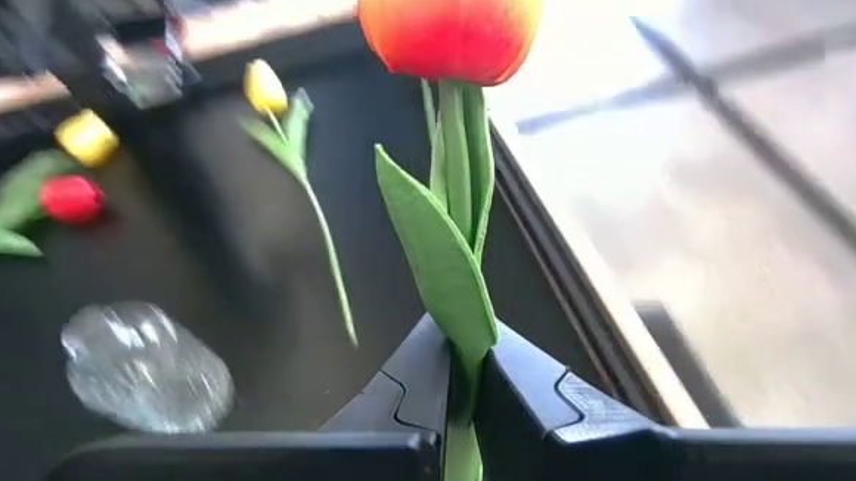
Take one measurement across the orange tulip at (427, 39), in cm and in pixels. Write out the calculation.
Physical size ≈ 3.2 cm
Endpoints: (366, 39), (532, 39)
Size in the image = 532 - 366 = 166 px
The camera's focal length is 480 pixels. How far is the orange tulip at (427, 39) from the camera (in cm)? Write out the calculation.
Depth = focal length × physical size / size in the image = 480 × 3.2 / 166 = 9.3 cm
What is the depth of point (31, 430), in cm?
35.7
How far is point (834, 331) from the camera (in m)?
1.189
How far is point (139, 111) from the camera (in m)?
0.577
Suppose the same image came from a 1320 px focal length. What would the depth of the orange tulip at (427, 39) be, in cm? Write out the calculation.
Depth = focal length × physical size / size in the image = 1320 × 3.2 / 166 = 25.4 cm
